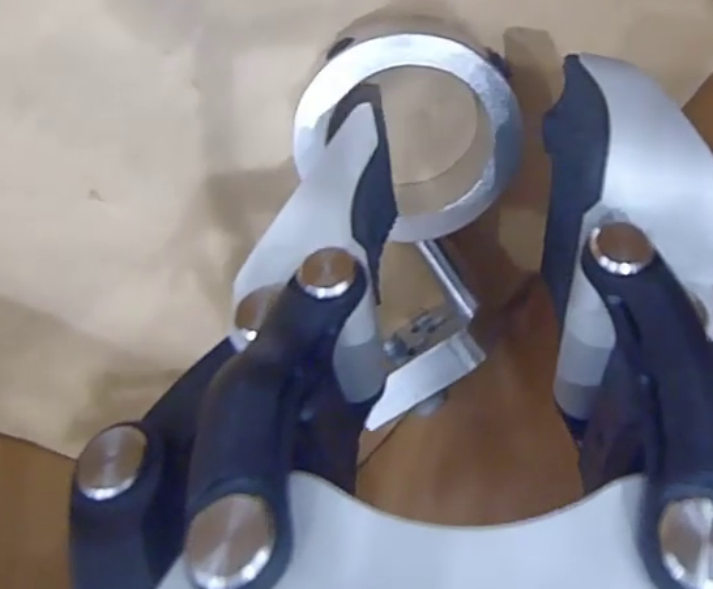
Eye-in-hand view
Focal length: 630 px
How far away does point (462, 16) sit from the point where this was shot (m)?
Relative to the camera, point (462, 16) sits at a depth of 0.129 meters.

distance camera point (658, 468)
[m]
Point (658, 468) lies at roughly 0.066 meters from the camera.

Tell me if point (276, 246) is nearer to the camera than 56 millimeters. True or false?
False.

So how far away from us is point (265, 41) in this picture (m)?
From the lens, point (265, 41) is about 0.134 meters away.

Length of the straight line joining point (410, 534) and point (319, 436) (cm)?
The Euclidean distance from point (410, 534) to point (319, 436) measures 2.1 centimeters.

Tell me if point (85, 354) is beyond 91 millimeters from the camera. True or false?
True.

